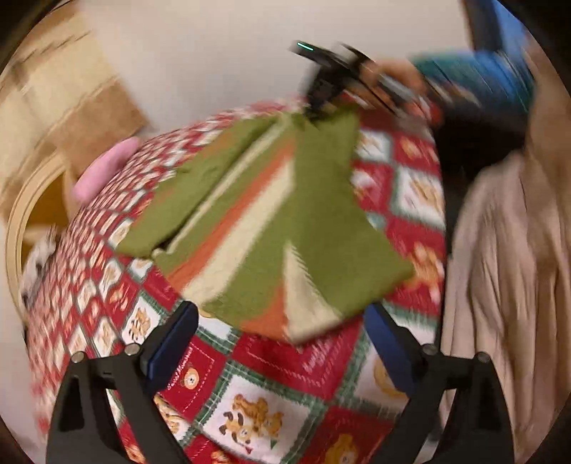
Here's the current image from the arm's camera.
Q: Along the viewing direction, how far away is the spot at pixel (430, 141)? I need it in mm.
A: 262 mm.
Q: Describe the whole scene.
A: A green garment with orange and cream stripes lies on a bed covered by a red, white and green patchwork-patterned spread. Two dark gripper fingers reach in from the bottom edge, and another dark gripper touches the far end of the garment. A small pink object and some blurry pillow-like shapes are on the left, and a light, draped fabric hangs on the right.
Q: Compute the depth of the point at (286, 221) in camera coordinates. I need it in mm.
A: 225 mm.
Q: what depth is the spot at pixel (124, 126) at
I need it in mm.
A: 1319 mm.
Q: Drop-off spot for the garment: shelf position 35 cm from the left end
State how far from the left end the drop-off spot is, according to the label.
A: The label gives 35 cm from the left end.
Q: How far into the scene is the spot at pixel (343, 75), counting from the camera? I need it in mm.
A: 249 mm.
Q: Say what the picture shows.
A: The picture shows a striped green, orange and cream garment on a patterned bed, with robot-style grippers near it.
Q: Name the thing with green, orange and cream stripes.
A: It is a piece of clothing.
